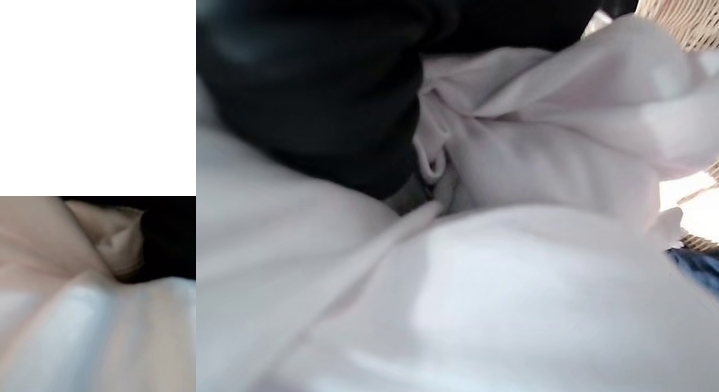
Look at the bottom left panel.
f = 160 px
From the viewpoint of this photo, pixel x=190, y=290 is 6.1 cm away.
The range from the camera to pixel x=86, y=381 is 4.5 cm.
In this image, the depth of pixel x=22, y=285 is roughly 7.4 cm.
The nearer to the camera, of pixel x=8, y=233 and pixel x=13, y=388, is pixel x=13, y=388.
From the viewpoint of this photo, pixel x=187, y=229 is 6.2 cm away.
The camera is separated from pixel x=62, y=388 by 4.3 cm.
